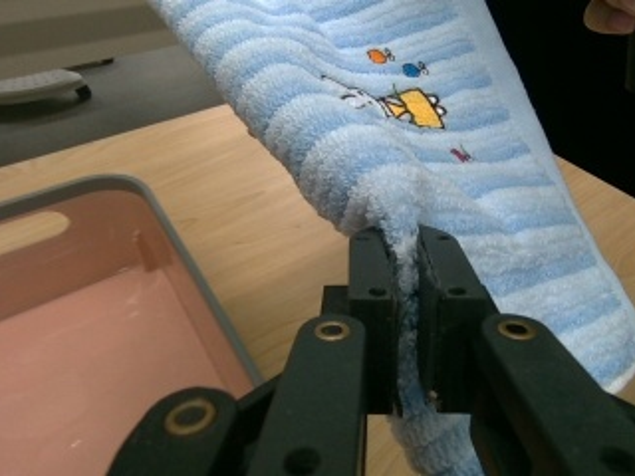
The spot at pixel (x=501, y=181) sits 0.164 meters from the camera.
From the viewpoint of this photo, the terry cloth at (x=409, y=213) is 0.113 meters away.
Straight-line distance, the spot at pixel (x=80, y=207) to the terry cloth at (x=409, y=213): 0.279 meters.
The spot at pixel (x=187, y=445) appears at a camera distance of 0.052 meters.
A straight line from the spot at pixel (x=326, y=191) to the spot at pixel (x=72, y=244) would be 0.272 meters long.
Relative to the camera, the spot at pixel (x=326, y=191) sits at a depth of 0.127 meters.
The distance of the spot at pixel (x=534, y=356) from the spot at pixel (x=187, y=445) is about 0.048 meters.
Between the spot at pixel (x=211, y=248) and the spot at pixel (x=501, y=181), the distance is 0.276 meters.
